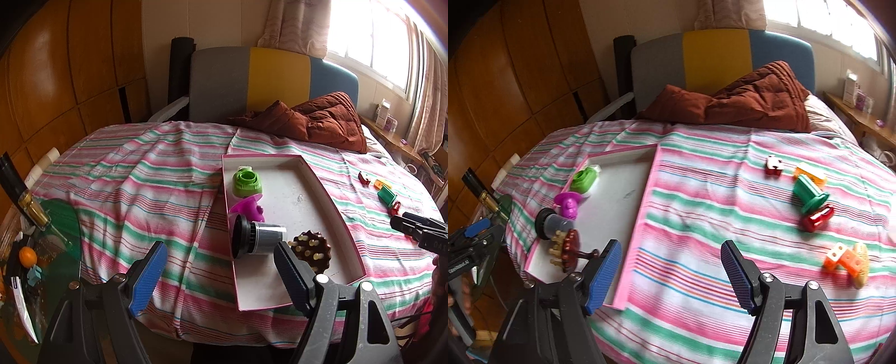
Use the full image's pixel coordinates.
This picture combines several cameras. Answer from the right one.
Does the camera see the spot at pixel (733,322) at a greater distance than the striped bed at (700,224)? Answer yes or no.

No

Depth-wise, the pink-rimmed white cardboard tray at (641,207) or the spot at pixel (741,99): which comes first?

pink-rimmed white cardboard tray at (641,207)

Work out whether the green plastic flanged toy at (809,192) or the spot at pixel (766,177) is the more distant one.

spot at pixel (766,177)

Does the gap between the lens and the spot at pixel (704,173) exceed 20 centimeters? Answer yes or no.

Yes

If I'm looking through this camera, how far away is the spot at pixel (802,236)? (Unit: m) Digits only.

0.189

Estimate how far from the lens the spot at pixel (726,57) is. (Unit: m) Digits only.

0.649

